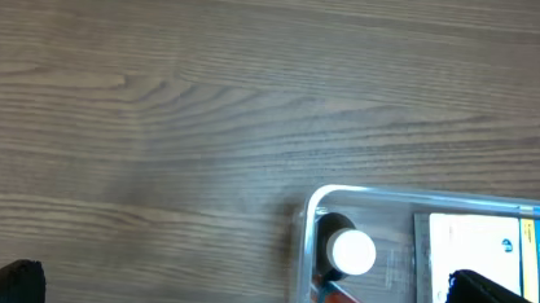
How far does the camera sit from the surface at <317, 272>, in inches? Tell me briefly.
Looking through the camera, the surface at <317, 272> is about 13.1in away.

What distance separates the surface at <114, 297> from the camera, in inches? Tell me briefly.
The surface at <114, 297> is at a depth of 14.5in.

Give me the range from the camera to the surface at <34, 123>. Measure in inches. Tell me briefly.
From the viewpoint of this photo, the surface at <34, 123> is 14.9in away.

